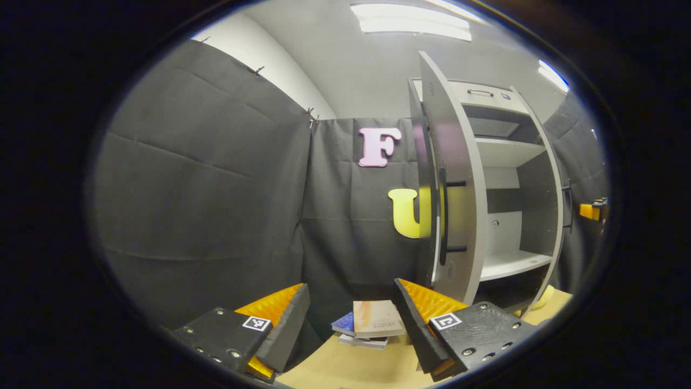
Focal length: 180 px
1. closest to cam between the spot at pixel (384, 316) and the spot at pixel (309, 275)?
The spot at pixel (384, 316) is nearer.
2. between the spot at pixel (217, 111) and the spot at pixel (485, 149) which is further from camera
That would be the spot at pixel (217, 111).
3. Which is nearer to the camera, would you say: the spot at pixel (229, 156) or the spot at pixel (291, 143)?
the spot at pixel (229, 156)
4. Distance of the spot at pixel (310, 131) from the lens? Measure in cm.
Approximately 128.3 centimeters.
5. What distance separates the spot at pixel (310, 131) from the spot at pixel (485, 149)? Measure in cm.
They're about 122.4 centimeters apart.
